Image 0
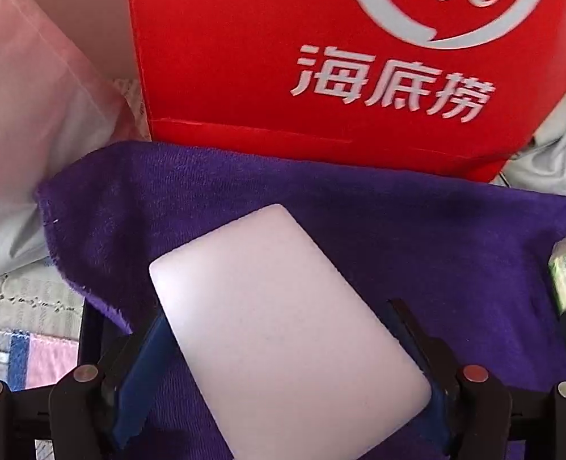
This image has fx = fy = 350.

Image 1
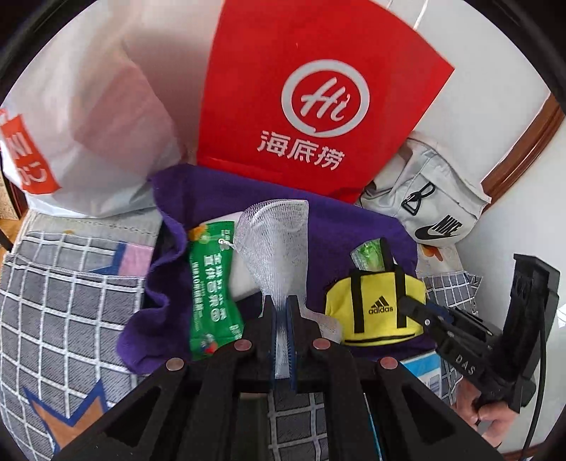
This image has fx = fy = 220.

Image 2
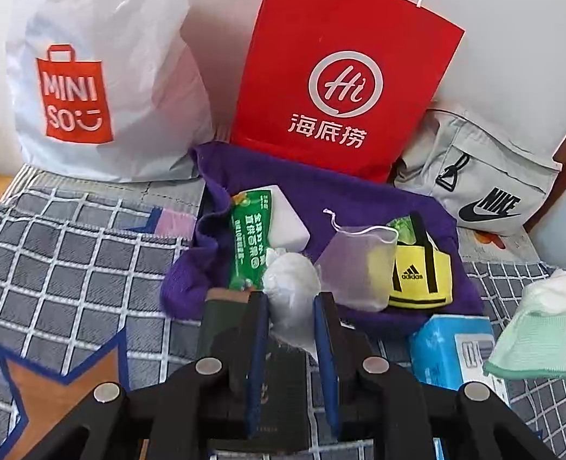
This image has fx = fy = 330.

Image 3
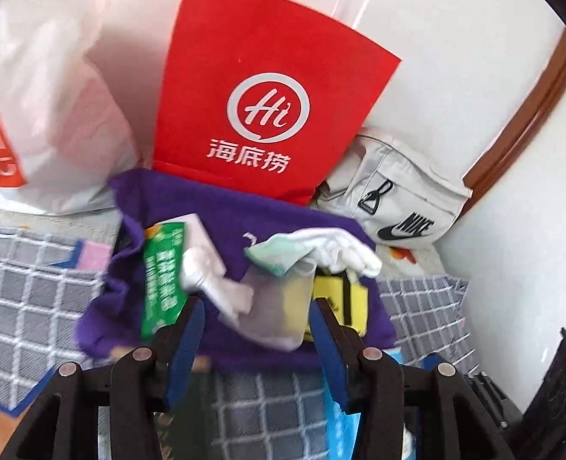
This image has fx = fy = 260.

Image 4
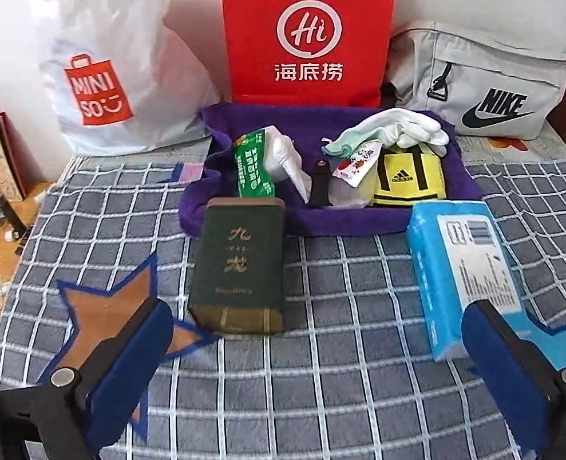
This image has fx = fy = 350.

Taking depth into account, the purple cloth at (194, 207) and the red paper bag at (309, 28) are two hundred seventy-four millimetres apart.
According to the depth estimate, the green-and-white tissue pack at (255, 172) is four hundred seventeen millimetres from the camera.
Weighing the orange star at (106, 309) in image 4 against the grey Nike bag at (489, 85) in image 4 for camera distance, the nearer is the orange star.
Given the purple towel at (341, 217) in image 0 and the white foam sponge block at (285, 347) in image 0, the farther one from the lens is the purple towel.
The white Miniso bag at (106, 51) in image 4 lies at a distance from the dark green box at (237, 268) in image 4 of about two hundred ninety millimetres.
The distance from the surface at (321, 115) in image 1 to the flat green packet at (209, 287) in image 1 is one hundred ninety-one millimetres.
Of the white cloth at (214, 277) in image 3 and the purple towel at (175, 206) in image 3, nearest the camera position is the white cloth.
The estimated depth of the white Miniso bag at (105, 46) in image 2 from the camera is two hundred twelve millimetres.
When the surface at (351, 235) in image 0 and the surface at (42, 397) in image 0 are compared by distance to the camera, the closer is the surface at (42, 397) in image 0.
